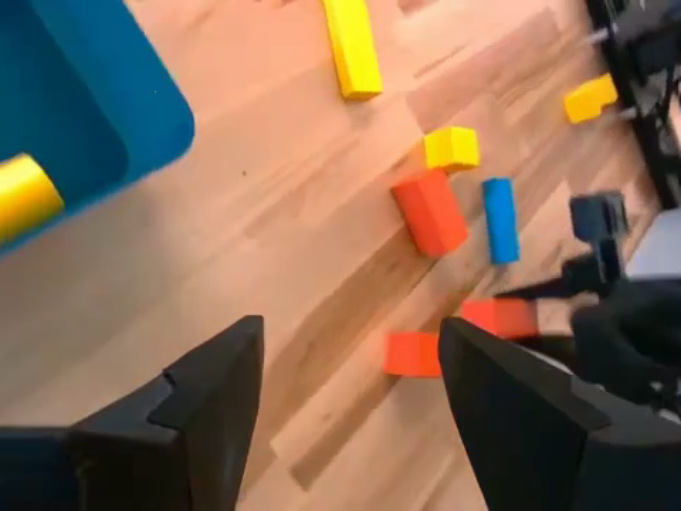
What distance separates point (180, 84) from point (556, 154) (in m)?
0.413

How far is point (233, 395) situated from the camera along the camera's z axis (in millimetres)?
76

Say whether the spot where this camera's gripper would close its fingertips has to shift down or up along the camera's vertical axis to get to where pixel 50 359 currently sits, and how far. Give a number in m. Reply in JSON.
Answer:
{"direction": "down", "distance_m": 0.030}

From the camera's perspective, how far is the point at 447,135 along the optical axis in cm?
36.8

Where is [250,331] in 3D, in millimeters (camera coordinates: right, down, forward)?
(-18, 15, 92)

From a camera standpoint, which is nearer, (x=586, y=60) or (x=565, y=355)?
(x=565, y=355)

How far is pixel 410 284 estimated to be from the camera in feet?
1.187

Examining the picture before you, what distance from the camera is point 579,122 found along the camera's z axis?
0.551m

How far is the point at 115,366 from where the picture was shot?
0.753ft

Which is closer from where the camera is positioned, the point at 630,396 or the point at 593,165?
the point at 630,396

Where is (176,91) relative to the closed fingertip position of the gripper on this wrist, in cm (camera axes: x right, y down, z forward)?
(-7.4, -8.9, 8.2)

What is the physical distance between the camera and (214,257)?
267 millimetres

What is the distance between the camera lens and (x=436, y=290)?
14.88 inches

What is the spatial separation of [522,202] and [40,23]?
1.362 feet

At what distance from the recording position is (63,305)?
8.58 inches

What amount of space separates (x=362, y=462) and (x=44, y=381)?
20.7 centimetres

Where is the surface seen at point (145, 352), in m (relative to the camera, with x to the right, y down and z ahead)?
(-0.104, 0.052, 0.239)

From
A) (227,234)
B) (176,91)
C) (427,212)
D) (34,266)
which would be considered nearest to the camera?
(176,91)

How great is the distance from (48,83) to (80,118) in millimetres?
21

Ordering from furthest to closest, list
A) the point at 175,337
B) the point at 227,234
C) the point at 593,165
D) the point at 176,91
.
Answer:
the point at 593,165
the point at 227,234
the point at 175,337
the point at 176,91

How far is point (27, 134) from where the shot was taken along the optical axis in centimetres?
21.4

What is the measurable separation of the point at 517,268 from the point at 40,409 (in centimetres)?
39.6

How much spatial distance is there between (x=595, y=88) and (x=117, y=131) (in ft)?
1.685

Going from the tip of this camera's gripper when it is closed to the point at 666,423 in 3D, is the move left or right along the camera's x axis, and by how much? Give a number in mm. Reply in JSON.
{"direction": "right", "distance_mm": 39}

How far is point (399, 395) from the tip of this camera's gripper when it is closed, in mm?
252

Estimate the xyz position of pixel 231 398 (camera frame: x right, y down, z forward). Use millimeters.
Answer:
(-18, 24, 75)
